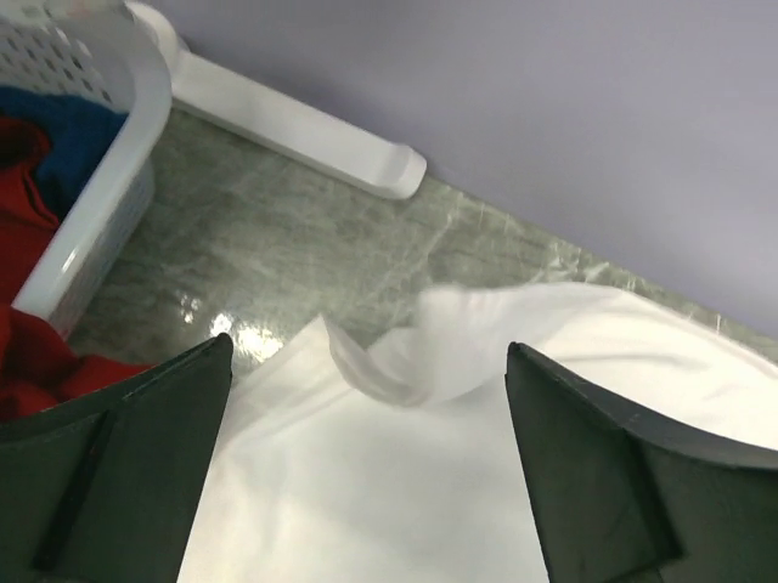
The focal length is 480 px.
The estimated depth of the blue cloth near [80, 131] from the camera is 8.5 in.
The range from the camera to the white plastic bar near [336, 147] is 11.2 in.
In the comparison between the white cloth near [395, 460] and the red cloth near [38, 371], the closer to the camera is the red cloth.
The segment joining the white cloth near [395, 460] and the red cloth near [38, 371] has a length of 7.4 in.
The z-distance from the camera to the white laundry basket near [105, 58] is 8.2 in.
